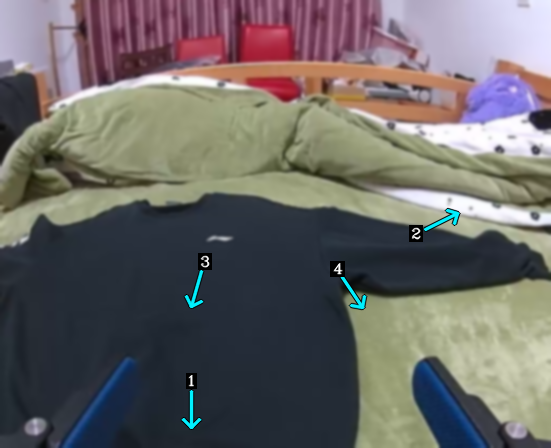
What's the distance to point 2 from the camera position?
Roughly 66.1 centimetres.

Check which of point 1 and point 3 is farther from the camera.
Point 3.

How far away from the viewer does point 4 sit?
Roughly 43.3 centimetres.

